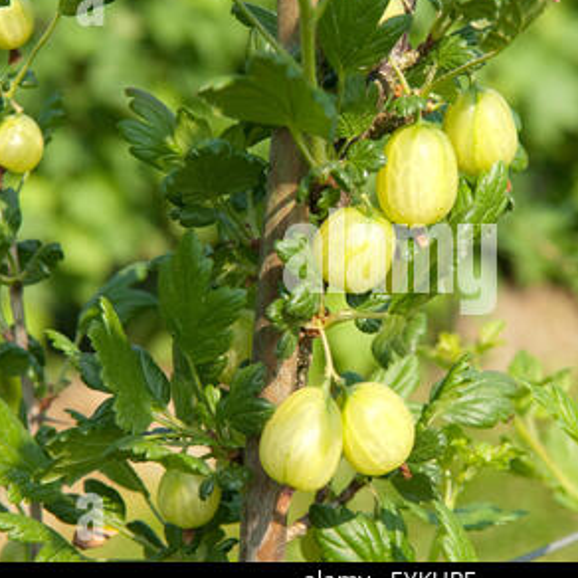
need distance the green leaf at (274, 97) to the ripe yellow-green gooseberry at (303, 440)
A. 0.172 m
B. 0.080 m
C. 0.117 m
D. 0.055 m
B
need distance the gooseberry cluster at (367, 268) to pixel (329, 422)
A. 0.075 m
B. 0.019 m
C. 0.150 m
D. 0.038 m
D
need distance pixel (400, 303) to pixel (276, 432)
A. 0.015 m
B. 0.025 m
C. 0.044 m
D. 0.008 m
C
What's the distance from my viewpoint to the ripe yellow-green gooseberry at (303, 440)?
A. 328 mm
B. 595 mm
A
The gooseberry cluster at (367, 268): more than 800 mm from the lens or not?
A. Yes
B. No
B
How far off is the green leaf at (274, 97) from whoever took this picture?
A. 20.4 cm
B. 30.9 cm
B
